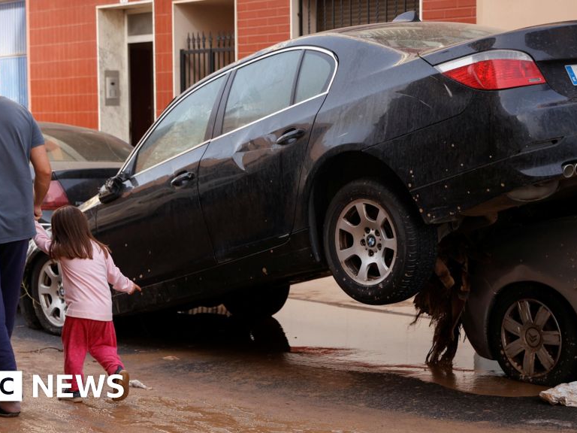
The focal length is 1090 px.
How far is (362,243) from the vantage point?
5849 millimetres

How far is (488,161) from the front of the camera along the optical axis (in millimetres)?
5304

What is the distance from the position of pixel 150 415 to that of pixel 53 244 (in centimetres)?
107

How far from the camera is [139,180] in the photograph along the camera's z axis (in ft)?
24.0

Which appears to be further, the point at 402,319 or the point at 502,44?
the point at 402,319

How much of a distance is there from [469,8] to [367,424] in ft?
28.6

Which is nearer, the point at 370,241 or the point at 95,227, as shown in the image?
the point at 370,241

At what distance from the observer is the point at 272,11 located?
50.2ft

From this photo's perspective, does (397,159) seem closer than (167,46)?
Yes

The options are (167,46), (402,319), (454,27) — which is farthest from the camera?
(167,46)

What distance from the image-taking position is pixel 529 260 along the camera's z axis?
591 cm

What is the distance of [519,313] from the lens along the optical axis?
19.7ft

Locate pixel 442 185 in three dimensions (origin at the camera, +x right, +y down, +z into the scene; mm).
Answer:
(771, -156, 5475)

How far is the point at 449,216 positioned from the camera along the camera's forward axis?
5487 millimetres

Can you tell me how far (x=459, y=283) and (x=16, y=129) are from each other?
266 centimetres

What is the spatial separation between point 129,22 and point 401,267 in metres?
13.4

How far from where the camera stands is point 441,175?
18.0ft

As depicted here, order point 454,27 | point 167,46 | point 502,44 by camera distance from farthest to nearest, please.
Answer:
point 167,46 → point 454,27 → point 502,44

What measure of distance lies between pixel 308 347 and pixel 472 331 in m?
1.72

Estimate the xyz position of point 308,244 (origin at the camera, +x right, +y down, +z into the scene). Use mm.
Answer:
(112, 158, 6110)

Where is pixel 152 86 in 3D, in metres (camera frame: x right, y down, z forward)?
(-2.32, -2.22, 18.65)

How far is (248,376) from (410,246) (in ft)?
5.12

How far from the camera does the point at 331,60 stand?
20.5 ft
